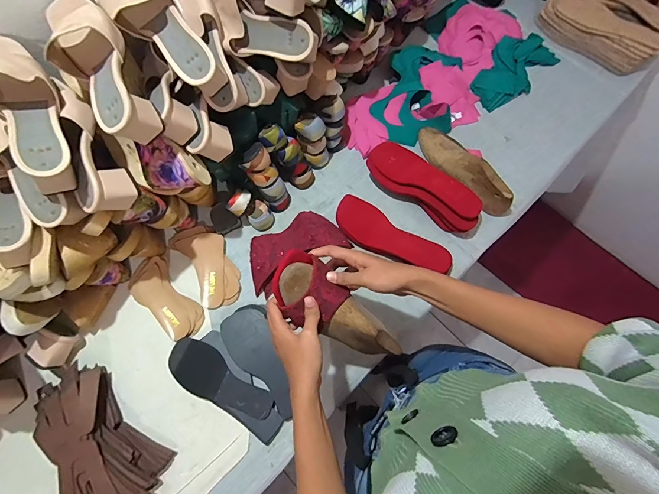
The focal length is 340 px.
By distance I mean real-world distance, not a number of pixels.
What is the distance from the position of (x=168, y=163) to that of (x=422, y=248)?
0.464 metres

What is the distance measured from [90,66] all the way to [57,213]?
0.215 meters

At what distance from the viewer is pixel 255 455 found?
23.12 inches

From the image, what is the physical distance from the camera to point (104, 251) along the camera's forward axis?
570 mm

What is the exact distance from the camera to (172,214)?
619 mm

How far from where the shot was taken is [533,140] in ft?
2.523

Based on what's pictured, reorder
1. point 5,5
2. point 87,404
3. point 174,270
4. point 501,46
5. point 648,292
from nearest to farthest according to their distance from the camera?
point 5,5, point 87,404, point 174,270, point 501,46, point 648,292

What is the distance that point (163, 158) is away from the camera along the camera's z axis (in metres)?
0.528

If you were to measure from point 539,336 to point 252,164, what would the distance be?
512 mm

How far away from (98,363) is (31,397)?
138mm

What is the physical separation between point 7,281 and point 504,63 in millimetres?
1036

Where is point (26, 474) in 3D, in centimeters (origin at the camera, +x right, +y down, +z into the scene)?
(-54.4, 40.6, 60.5)

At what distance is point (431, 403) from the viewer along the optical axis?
1.176ft

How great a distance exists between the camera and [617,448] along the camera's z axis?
20.9 cm

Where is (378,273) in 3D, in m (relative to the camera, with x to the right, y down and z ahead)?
(0.062, 0.033, 0.442)

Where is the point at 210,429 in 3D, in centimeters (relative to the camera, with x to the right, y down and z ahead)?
(-21.1, 32.1, 60.0)

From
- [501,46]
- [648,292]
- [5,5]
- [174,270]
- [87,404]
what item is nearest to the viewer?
[5,5]

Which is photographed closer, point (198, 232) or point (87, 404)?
point (87, 404)

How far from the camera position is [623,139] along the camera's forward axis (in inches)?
41.42

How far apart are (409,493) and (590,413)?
5.24 inches

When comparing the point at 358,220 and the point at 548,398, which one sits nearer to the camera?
the point at 548,398

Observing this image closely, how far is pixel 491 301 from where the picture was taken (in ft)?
1.350

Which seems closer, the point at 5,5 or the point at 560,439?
the point at 560,439
